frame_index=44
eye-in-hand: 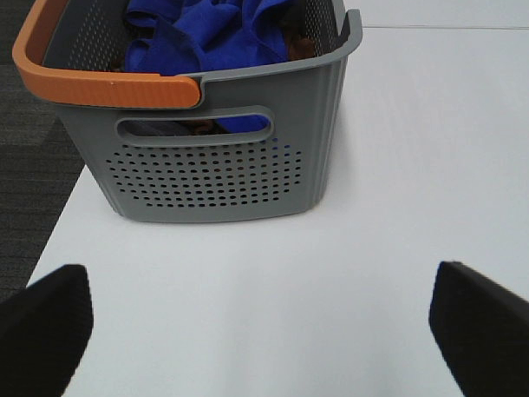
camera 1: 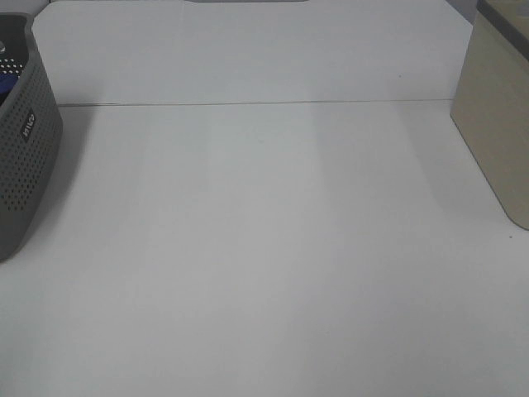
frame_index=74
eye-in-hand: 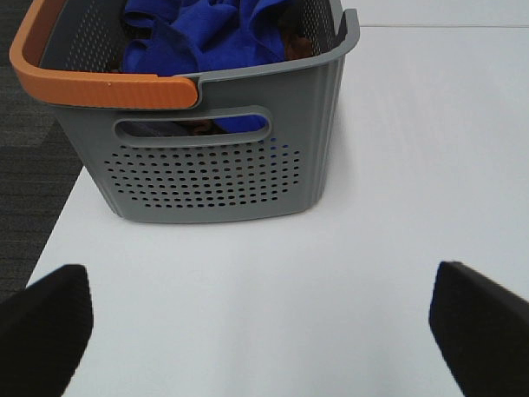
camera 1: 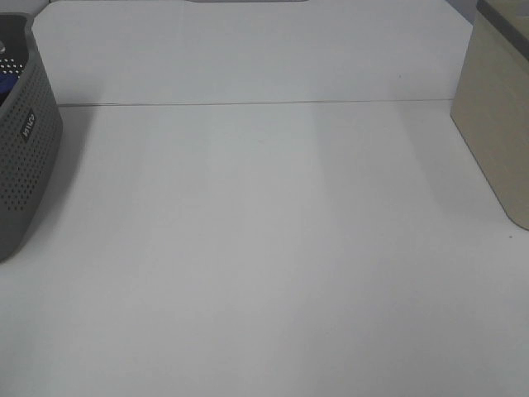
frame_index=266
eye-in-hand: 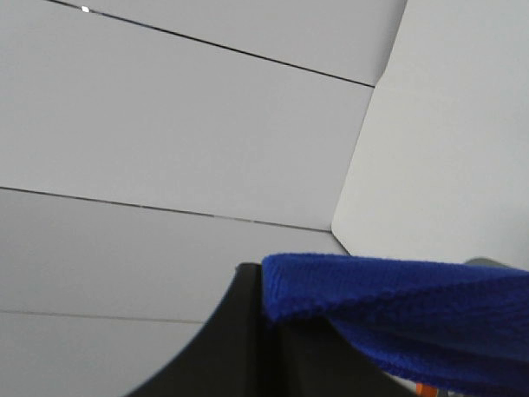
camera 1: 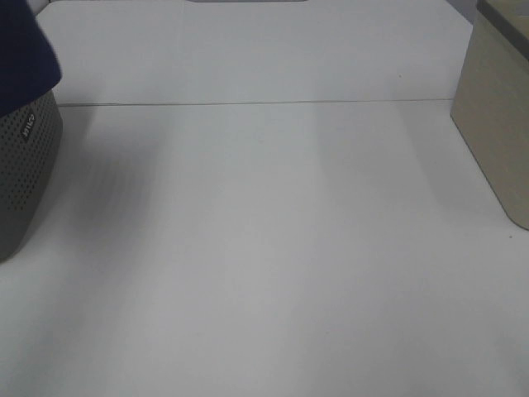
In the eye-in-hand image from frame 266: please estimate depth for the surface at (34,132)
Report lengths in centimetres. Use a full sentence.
From where the picture was taken, the surface at (34,132) is about 84.5 centimetres away.
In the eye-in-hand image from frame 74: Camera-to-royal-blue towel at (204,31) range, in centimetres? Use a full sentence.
The camera's distance to the royal-blue towel at (204,31) comes out to 51.8 centimetres.
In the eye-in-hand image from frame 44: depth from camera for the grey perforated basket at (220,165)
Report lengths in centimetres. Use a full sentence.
Seen from the camera, the grey perforated basket at (220,165) lies at a depth of 36.9 centimetres.
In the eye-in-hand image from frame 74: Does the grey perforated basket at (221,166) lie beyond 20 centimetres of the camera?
yes
